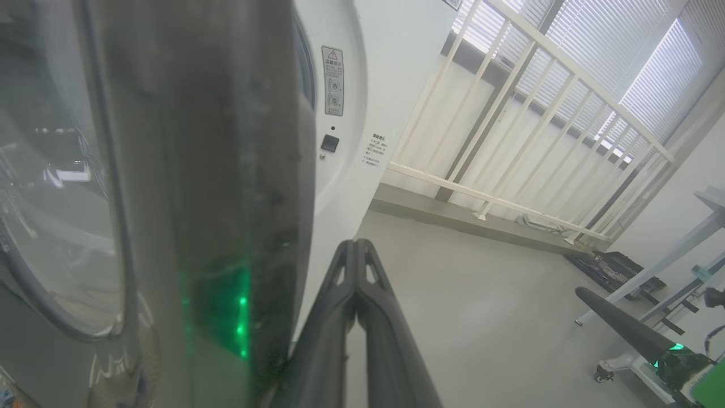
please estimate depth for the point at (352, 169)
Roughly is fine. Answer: 41 cm.
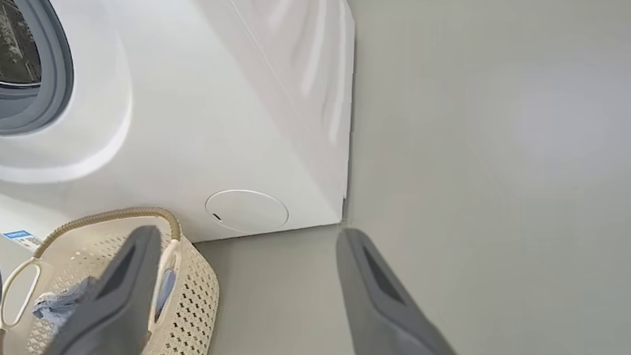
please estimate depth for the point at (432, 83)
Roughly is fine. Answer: 67 cm.
